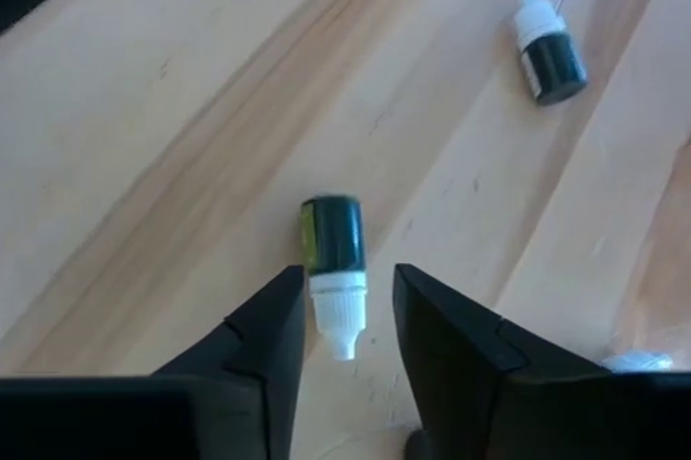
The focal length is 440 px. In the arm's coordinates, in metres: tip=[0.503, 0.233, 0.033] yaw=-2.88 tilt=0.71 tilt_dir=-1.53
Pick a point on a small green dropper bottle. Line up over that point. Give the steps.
Small green dropper bottle: at (333, 239)
Spot straight below the gripper: (340, 300)
Offset right in the picture ≈ -0.003 m
Offset up in the picture ≈ 0.017 m
Picture right, in the arm's axes = (cos(yaw), sin(yaw)) = (cos(-2.88), sin(-2.88)) = (-0.966, -0.259)
Picture up, in the arm's axes = (-sin(yaw), cos(yaw)) = (0.259, -0.966)
Move = offset right · picture right + offset up · picture up = -0.003 · (-0.966, -0.259) + 0.017 · (0.259, -0.966) = (0.007, -0.016) m
Goal = tip + move = (0.503, 0.233) + (0.007, -0.016) = (0.510, 0.217) m
Length of the move = √(0.007² + (-0.016)²) = 0.017 m
Already lined up (within 0.02 m)? 0.017 < 0.02, so yes
